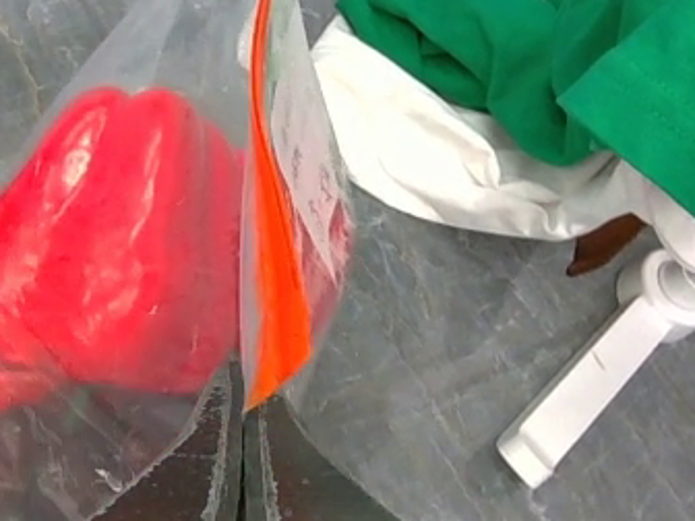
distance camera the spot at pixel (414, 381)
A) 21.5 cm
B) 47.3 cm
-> B
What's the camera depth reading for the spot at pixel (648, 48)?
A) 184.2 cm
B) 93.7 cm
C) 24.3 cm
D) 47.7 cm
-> C
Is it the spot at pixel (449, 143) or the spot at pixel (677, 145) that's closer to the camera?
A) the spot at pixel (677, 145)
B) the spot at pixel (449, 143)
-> A
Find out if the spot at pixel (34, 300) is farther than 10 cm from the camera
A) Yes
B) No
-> A
